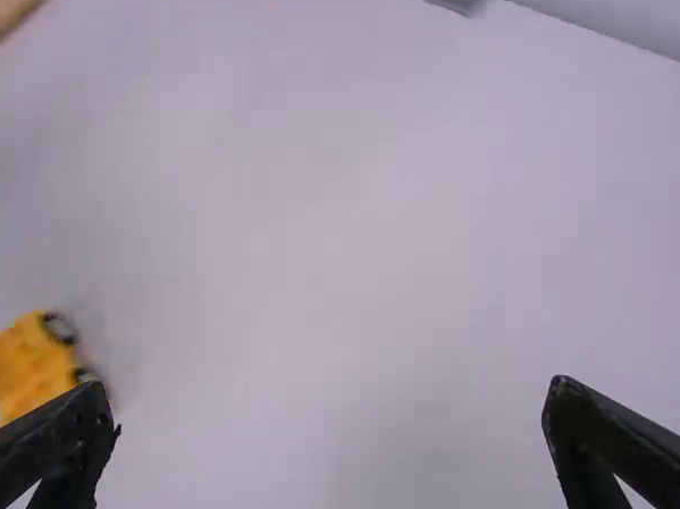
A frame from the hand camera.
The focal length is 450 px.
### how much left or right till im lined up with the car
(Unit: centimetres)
left 19.0 cm

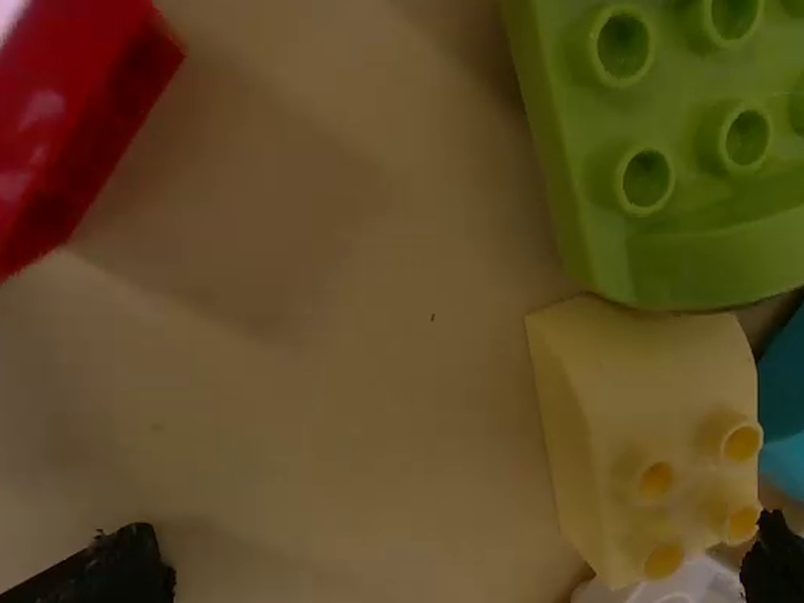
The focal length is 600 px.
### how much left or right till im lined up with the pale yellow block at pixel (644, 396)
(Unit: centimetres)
right 3.1 cm

